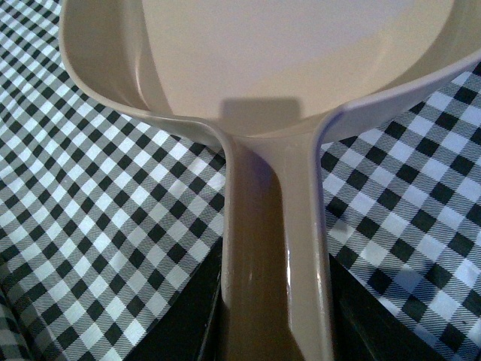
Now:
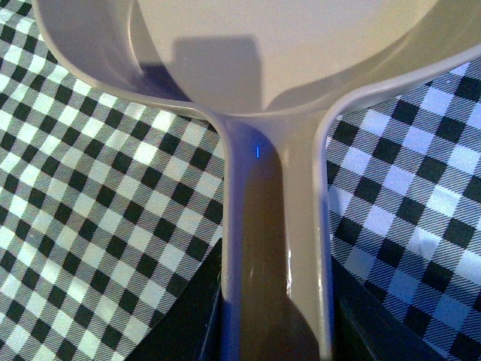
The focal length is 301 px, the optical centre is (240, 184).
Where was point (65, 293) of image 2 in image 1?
[76, 226]
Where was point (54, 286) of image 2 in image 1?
[70, 220]
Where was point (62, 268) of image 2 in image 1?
[79, 207]
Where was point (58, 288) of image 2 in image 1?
[73, 221]
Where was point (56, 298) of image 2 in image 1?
[69, 228]
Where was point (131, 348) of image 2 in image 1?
[112, 273]
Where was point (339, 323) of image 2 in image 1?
on the gripper
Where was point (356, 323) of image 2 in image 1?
on the gripper
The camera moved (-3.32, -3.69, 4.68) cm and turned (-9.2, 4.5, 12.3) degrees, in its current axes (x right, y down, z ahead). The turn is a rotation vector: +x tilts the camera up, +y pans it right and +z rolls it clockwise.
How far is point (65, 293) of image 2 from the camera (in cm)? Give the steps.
Same point in image 1: (76, 226)
Lens distortion: small
Without the rotation = (76, 226) rotated by (9.2, -4.5, -12.3) degrees = (56, 216)
Disparity in y = 216 - 293 = -77 px
Pixels from centre = 216 - 184 = 32 px
Depth = (focal length * move down - pixels from centre * move ahead) / disparity = (301 * (-3.69) - 32 * 4.68) / (-77) = (-1110.69 - 149.76) / (-77) = -1260.45 / (-77) = 16.4 cm
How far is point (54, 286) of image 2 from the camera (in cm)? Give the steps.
Same point in image 1: (70, 220)
Lens distortion: small
Without the rotation = (70, 220) rotated by (9.2, -4.5, -12.3) degrees = (48, 211)
Disparity in y = 211 - 286 = -75 px
Pixels from centre = 211 - 184 = 27 px
Depth = (focal length * move down - pixels from centre * move ahead) / disparity = (301 * (-3.69) - 27 * 4.68) / (-75) = (-1110.69 - 126.36) / (-75) = -1237.05 / (-75) = 16.5 cm
